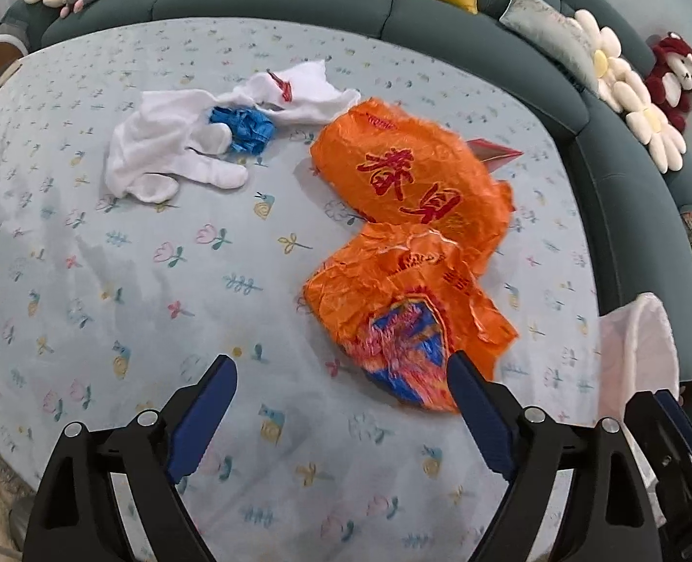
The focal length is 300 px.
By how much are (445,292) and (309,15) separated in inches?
30.71

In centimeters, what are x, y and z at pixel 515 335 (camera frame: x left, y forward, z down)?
(-10.4, 16.1, 3.4)

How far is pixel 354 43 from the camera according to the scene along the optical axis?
29.9 centimetres

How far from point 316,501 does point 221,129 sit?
247 mm

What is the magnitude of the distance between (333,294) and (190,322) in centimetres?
8.3

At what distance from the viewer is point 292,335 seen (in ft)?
0.535

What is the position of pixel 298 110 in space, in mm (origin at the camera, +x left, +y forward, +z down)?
(36, 202, -131)

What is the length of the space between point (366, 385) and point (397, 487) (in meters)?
0.067

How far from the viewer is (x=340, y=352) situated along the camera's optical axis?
16.5 cm

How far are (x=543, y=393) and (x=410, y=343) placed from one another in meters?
0.129

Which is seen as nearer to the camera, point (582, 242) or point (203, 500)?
point (203, 500)

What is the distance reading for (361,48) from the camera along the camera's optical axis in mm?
297

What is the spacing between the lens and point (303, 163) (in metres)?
0.207

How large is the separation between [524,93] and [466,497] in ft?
3.030

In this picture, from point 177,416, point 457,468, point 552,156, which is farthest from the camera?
point 552,156

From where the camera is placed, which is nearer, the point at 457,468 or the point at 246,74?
the point at 457,468

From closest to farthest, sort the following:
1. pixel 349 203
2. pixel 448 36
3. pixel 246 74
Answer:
pixel 349 203
pixel 246 74
pixel 448 36

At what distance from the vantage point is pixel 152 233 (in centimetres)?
16.4

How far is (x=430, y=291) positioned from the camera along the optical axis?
16.0 cm

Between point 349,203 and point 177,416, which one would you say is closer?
point 177,416

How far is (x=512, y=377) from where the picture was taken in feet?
0.596

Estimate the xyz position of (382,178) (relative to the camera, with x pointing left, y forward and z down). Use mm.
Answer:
(-23, 177, -63)

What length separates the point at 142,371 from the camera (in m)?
0.135
